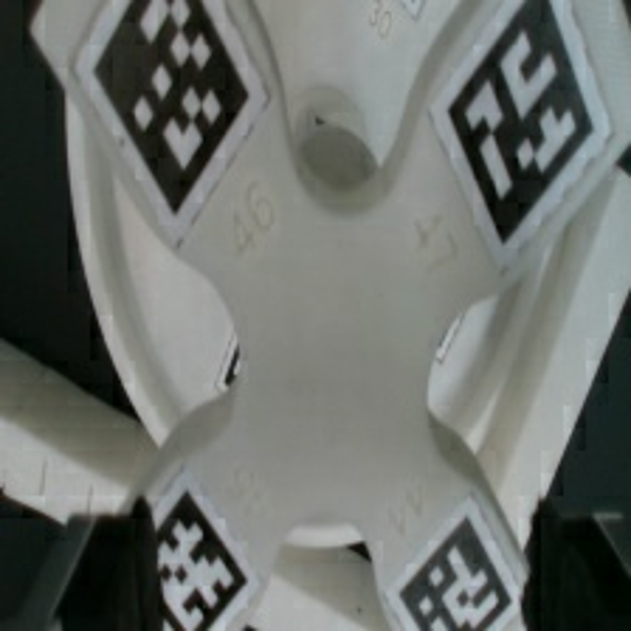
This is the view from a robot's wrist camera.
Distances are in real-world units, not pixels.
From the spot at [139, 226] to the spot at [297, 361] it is 13 centimeters.
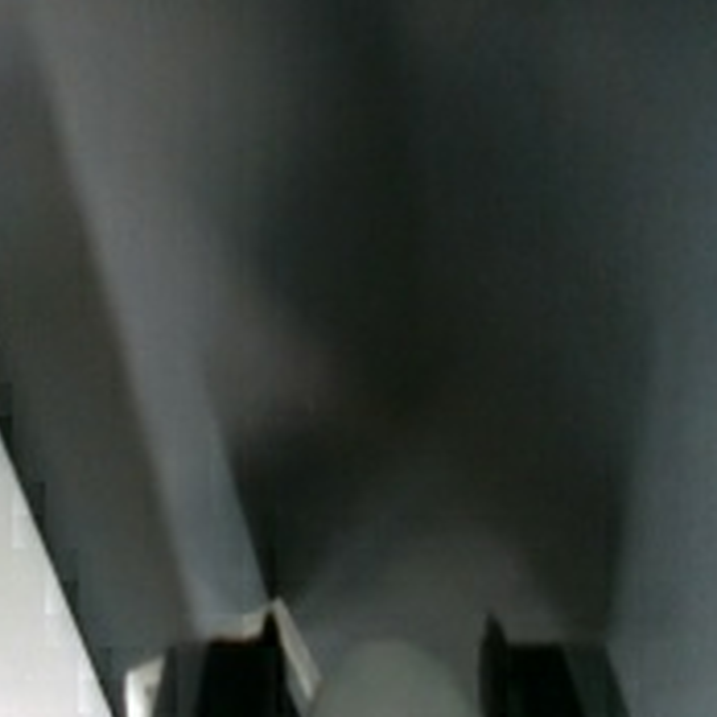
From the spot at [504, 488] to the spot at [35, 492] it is 10 centimeters.
